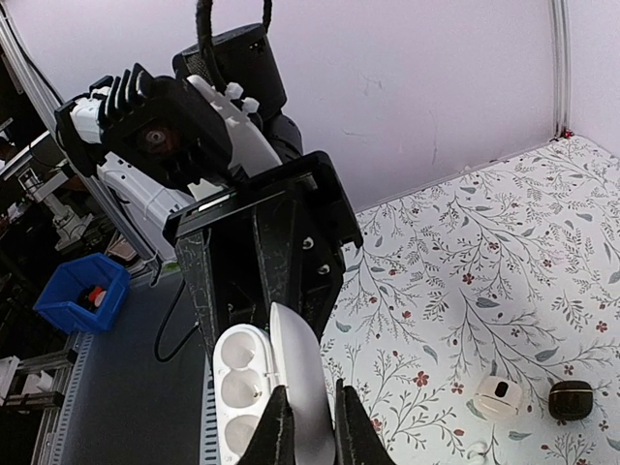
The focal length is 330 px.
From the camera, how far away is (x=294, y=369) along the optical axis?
91 millimetres

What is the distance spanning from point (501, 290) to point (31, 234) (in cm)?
308.3

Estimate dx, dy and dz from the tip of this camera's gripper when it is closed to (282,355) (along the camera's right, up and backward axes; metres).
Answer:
(-0.010, 0.014, -0.003)

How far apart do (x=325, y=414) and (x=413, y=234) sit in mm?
480

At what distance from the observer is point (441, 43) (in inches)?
20.11

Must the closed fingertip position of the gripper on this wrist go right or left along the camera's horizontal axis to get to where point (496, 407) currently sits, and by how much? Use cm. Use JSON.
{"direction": "right", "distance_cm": 19.4}

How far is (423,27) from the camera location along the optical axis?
0.49 meters

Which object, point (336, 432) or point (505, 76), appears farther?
point (505, 76)

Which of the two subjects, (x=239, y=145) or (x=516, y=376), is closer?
(x=239, y=145)

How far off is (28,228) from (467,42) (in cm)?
309.2

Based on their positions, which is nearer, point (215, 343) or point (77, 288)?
point (215, 343)

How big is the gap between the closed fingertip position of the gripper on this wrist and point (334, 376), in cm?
33.2

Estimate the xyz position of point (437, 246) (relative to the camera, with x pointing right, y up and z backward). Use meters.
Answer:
(0.199, -0.025, -0.497)

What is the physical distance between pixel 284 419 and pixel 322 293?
0.300ft

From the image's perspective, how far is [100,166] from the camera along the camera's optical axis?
0.39 m

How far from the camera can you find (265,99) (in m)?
0.20

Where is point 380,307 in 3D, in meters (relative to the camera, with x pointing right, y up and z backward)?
(0.097, -0.108, -0.452)

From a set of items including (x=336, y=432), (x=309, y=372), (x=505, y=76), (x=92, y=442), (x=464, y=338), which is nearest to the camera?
(x=336, y=432)

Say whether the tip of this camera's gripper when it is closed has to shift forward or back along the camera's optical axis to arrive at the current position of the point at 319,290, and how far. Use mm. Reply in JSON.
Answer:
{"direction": "forward", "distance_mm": 68}

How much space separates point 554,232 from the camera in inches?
16.69

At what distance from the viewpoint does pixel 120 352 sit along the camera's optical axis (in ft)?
1.80

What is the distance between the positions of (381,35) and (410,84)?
110mm

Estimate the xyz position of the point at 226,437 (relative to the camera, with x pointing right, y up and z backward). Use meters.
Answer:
(-0.027, -0.065, -0.088)

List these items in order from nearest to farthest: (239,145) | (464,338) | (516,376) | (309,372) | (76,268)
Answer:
(309,372), (239,145), (516,376), (464,338), (76,268)

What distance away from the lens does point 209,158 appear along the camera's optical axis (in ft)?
0.40

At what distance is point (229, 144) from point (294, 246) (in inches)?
1.93

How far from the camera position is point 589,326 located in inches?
11.83
